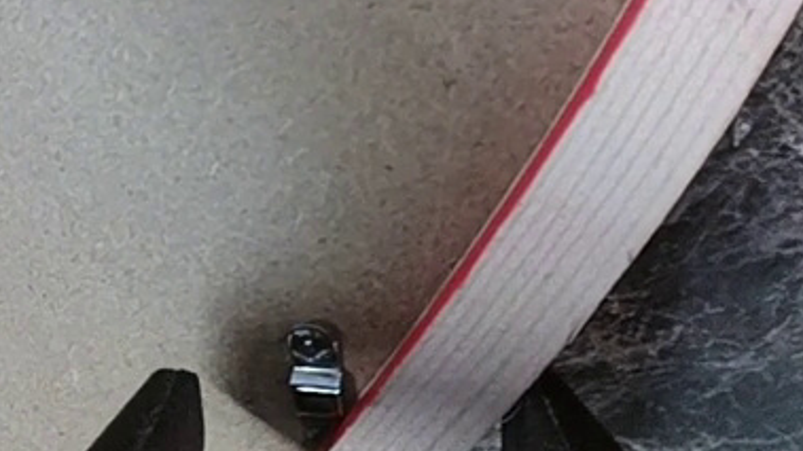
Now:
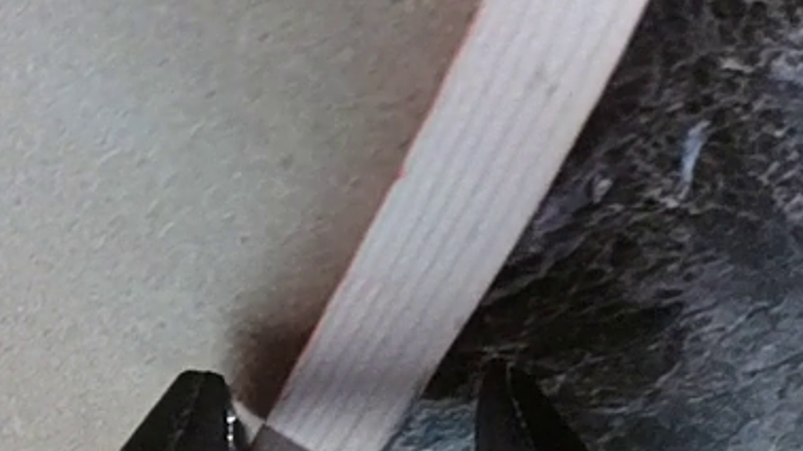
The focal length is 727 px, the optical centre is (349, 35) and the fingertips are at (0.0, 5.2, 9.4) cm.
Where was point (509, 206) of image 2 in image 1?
[695, 135]
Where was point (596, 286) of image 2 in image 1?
[724, 233]
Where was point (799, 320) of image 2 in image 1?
out of view
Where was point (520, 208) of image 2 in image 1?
[705, 138]
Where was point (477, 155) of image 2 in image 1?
[672, 76]
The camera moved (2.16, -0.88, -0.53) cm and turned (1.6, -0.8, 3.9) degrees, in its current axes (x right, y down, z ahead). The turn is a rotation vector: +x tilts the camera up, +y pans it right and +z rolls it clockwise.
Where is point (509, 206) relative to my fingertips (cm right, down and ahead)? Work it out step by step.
In image 1: (695, 135)
Lens distortion: too large to triangulate
Estimated depth ≈ 8.0 cm
Right of the camera = (x − centre x) × depth / focal length = (509 − 349) × 8.0 / 727 = 1.8 cm
Down from the camera = (y − centre y) × depth / focal length = (206 − 35) × 8.0 / 727 = 1.9 cm
Offset = (right, down, depth) − fingertips = (1.8, 1.9, 8.0) − (0.0, 5.2, 9.4) = (1.8, -3.3, -1.4) cm
Between the fingers? no
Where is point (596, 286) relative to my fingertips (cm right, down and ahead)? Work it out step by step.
In image 1: (724, 233)
Lens distortion: too large to triangulate
Estimated depth ≈ 9.6 cm
Right of the camera ≈ 3.5 cm
Down from the camera ≈ 3.6 cm
Offset = (right, down, depth) − fingertips = (3.5, 3.6, 9.6) − (0.0, 5.2, 9.4) = (3.5, -1.6, 0.2) cm
Between the fingers? maybe
